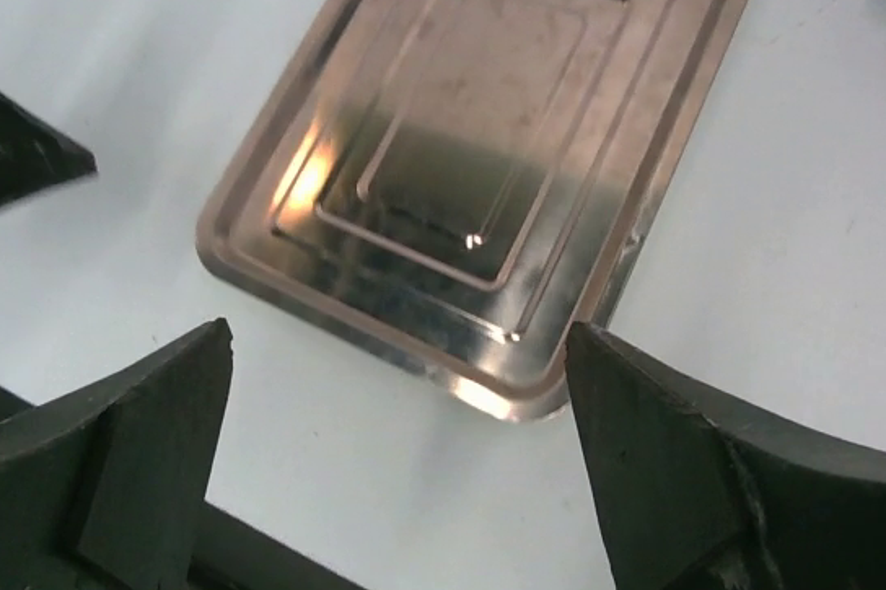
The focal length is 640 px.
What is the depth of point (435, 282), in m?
0.381
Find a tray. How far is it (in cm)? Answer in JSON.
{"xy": [440, 189], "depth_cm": 39.8}
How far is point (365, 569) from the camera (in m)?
0.343
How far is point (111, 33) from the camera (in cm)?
48.4
